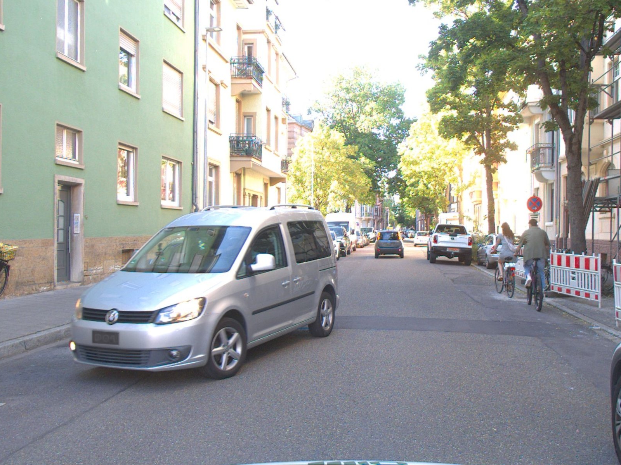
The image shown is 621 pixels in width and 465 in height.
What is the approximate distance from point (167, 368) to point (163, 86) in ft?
50.1

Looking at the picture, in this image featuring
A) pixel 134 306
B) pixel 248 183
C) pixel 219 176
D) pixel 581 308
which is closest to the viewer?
pixel 134 306

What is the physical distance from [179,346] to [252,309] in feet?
3.46

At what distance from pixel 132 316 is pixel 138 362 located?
45 centimetres

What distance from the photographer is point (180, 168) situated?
22123 millimetres

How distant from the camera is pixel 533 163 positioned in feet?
102

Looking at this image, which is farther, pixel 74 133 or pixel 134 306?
pixel 74 133

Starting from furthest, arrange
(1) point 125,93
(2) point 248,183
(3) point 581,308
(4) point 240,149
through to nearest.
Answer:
(2) point 248,183
(4) point 240,149
(1) point 125,93
(3) point 581,308

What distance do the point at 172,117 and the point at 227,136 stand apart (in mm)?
6846

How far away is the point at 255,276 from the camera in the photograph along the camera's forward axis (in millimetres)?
7147

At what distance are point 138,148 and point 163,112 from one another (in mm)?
2216

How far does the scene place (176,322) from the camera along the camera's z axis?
626 centimetres

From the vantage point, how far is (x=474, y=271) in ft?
80.5

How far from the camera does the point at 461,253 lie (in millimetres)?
29159

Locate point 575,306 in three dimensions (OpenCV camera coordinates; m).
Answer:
(5.65, 1.50, 13.25)

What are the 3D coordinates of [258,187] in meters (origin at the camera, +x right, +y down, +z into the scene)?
(-2.76, -2.28, 33.53)

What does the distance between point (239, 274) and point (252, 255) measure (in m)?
1.35

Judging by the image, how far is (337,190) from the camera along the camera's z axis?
56.6 metres

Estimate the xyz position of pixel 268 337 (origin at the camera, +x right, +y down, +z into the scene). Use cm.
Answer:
(-49, 117, 735)

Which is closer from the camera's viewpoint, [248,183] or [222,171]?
[222,171]

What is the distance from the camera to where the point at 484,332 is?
952 cm

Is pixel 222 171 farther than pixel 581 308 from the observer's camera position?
Yes

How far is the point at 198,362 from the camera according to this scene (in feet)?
20.7
